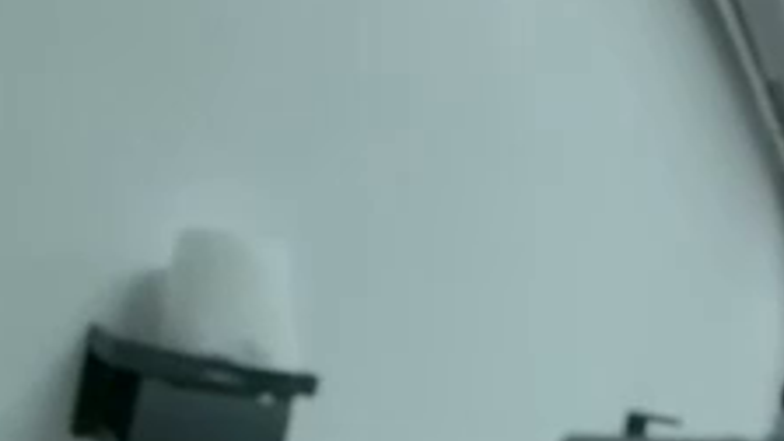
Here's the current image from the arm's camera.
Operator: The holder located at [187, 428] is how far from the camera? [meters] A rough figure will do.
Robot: 0.36 m
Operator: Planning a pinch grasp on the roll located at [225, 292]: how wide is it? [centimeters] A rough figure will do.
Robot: 10 cm
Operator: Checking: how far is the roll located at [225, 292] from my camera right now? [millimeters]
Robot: 382 mm
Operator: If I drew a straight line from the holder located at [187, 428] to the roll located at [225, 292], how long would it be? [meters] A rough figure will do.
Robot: 0.11 m
